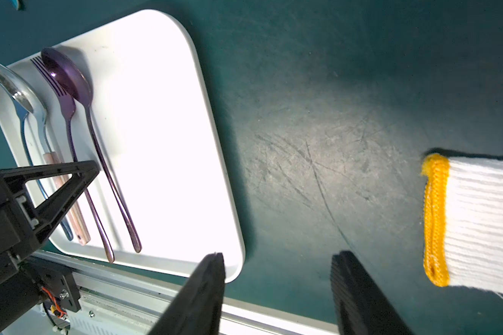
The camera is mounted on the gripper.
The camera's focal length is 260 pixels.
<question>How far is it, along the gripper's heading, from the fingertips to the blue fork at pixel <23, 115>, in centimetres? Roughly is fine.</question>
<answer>Roughly 21 cm.</answer>
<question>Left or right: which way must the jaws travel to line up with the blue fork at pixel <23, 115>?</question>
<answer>Left for the blue fork at pixel <23, 115>.</answer>
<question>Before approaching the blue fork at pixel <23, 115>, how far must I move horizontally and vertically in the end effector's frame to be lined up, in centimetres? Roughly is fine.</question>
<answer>Shift 30 cm left and 3 cm down.</answer>
